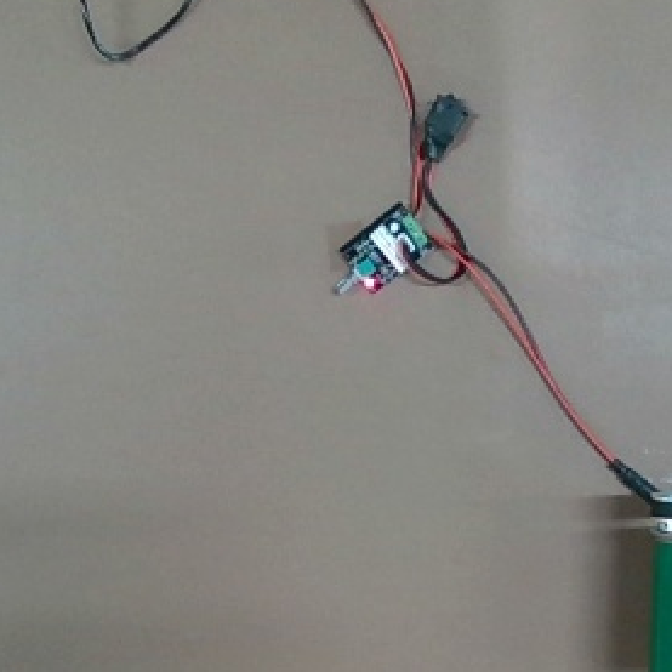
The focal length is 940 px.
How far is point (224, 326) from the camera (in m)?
0.603
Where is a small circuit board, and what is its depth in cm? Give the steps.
Location: (391, 243)
Edge pixels: (336, 289), (417, 223)
Span in the image = sqrt((417 - 336)^2 + (289 - 223)^2) = 104 px
True span ≈ 6.5 cm
Depth = focal length * true span / span in the image = 940 * 6.5 / 104 = 58.8 cm
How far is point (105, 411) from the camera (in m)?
0.609
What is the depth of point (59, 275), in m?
0.597
